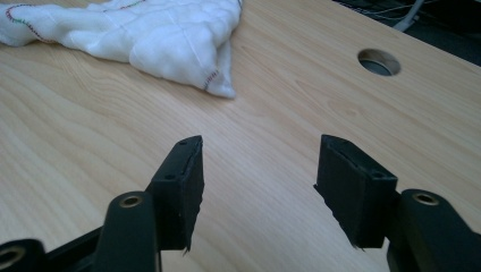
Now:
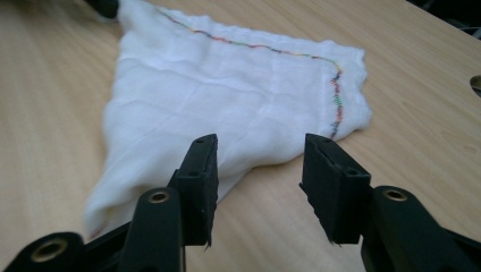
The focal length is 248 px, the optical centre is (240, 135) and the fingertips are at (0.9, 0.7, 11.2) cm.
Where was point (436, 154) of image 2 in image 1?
[321, 122]
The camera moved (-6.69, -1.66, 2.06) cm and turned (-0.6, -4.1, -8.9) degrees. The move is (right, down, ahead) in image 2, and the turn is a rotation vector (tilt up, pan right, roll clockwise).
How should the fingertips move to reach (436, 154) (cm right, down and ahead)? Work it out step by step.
Match in image 1: (321, 122)
Lens distortion: small
With the camera's turn undone = (321, 122) rotated by (0.6, 4.1, 8.9) degrees = (342, 133)
Disparity in x = 342 - 436 = -94 px
Pixels from centre = 342 - 240 = 102 px
Depth = (focal length * move right - pixels from centre * move ahead) / disparity = (248 * (-6.69) - 102 * 2.06) / (-94) = (-1659.12 - 210.12) / (-94) = -1869.24 / (-94) = 19.9 cm
Right of the camera ≈ 16.0 cm
Down from the camera ≈ 1.5 cm
Offset = (right, down, depth) - fingertips = (16.0, 1.5, 19.9) - (0.9, 0.7, 11.2) = (15.1, 0.8, 8.7) cm
Would closing now pinch that exact spot? no
